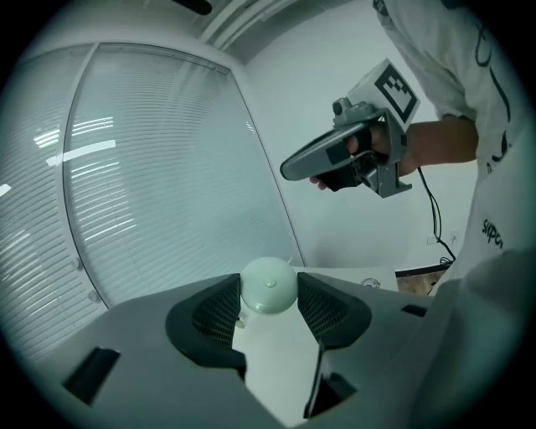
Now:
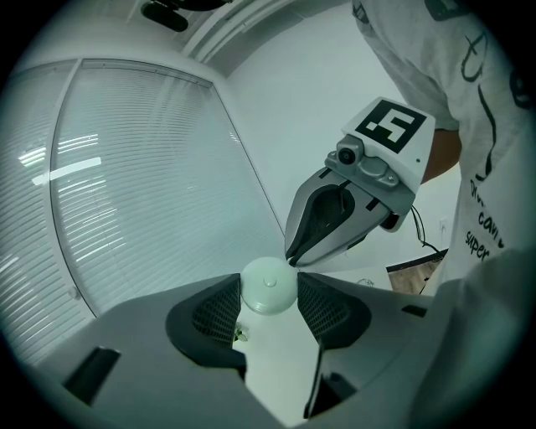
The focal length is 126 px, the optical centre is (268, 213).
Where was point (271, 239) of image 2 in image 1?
[281, 229]
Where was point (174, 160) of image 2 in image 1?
[189, 145]
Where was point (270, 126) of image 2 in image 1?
[286, 115]
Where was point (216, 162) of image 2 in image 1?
[230, 149]
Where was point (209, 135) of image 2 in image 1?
[225, 122]
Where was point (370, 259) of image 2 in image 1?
[380, 259]
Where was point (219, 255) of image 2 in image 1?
[228, 240]
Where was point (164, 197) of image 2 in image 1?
[177, 180]
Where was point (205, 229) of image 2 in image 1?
[216, 214]
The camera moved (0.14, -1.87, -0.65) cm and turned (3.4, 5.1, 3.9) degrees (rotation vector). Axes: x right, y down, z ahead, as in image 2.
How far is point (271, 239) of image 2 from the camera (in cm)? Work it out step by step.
In image 1: (281, 229)
Lens distortion: small
With the camera's turn undone = (281, 229) rotated by (-3.4, -5.1, -3.9) degrees = (271, 236)
Parallax in y = 236 − 239 = -3 px, too small to triangulate
Depth by eye ≈ 93.5 cm
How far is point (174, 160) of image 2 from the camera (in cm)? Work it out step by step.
In image 1: (189, 145)
Lens distortion: too large to triangulate
Depth by eye ≈ 50.2 cm
